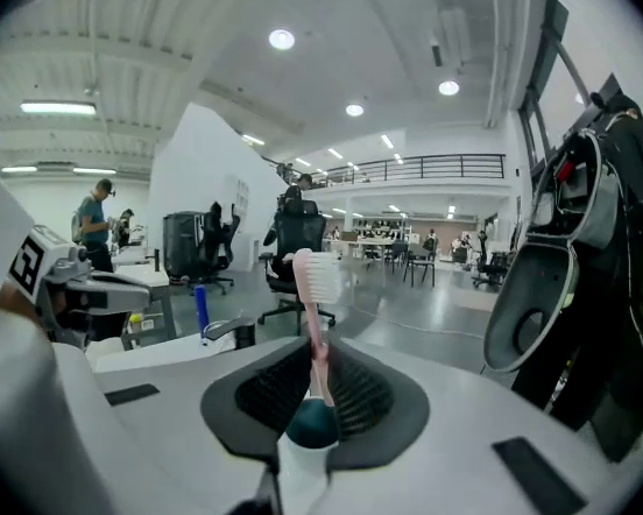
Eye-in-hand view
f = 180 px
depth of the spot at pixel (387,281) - 130in
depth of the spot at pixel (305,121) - 243in
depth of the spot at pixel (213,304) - 70in
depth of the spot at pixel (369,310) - 77in
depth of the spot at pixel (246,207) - 158in
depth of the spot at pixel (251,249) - 142in
